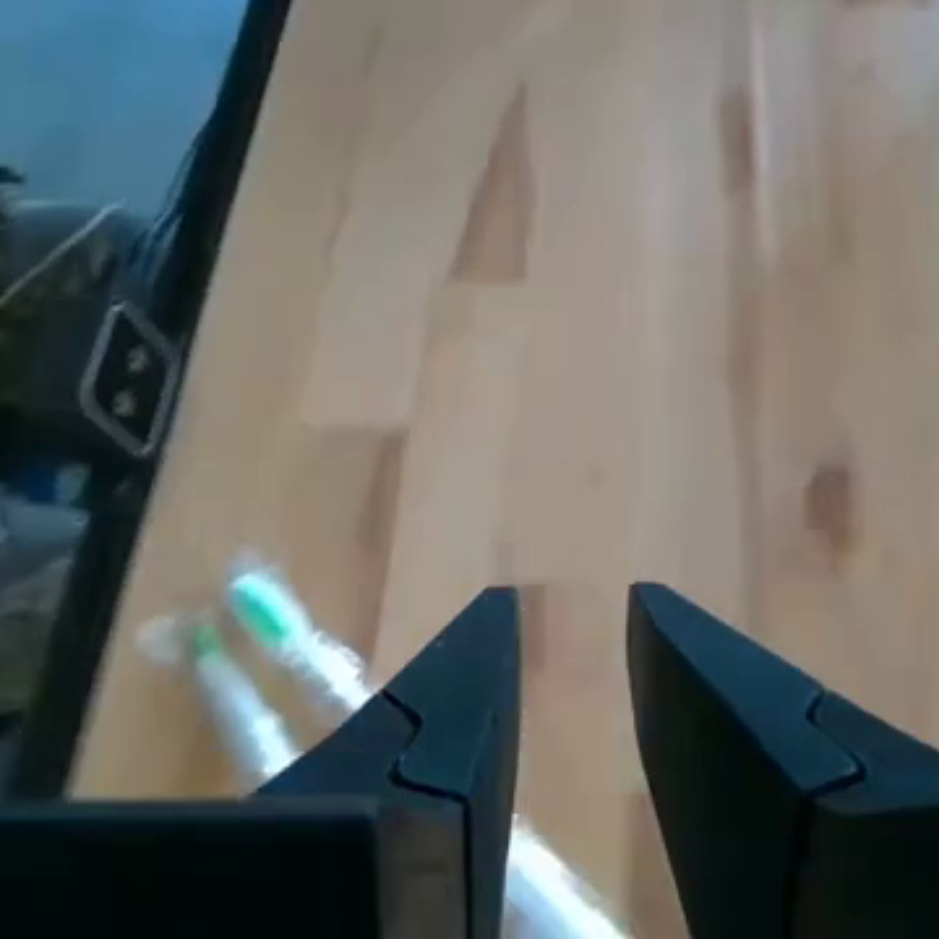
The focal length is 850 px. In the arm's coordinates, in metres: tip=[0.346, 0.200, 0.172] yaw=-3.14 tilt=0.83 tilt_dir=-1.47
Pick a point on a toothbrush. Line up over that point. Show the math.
Toothbrush: at (554, 903)
Where the gripper would land: (599, 777)
Gap right in the picture ≈ -0.015 m
Gap up in the picture ≈ -0.036 m
Picture right, in the arm's axes = (cos(yaw), sin(yaw)) = (cos(-3.14), sin(-3.14)) = (-1.000, -0.002)
Picture up, in the arm's axes = (-sin(yaw), cos(yaw)) = (0.002, -1.000)
Move = gap right · picture right + gap up · picture up = -0.015 · (-1.000, -0.002) + (-0.036) · (0.002, -1.000) = (0.015, 0.036) m
Target = tip + move = (0.346, 0.200) + (0.015, 0.036) = (0.361, 0.236) m
Distance to move = √(0.015² + 0.036²) = 0.039 m
Lined up before the move (within 0.02 m)? 0.039 ≥ 0.02, so no
